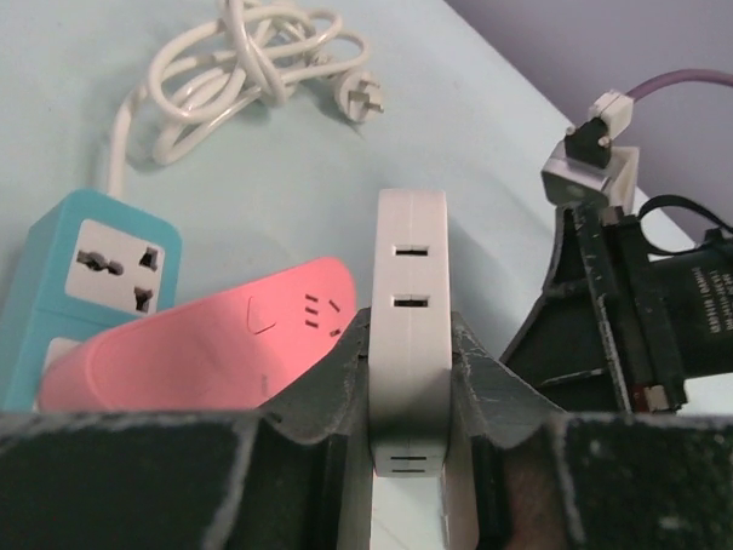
If this photo were rotated 180 degrees, which side of the adapter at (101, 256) would the pink power strip be on: left or right?
Options: right | left
left
Would the left-right distance between the white plug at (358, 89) and the pink power strip start shrinking if the white plug rolled toward the left of the picture?
Options: no | yes
yes
A gripper starting at the camera moves straight at a fixed speed. Which of the white plug or the adapter takes less time to reach?
Options: the white plug | the adapter
the adapter
Measuring each object's horizontal distance from the right edge of the image, which is farther, the adapter or the white plug?
Options: the adapter | the white plug
the adapter
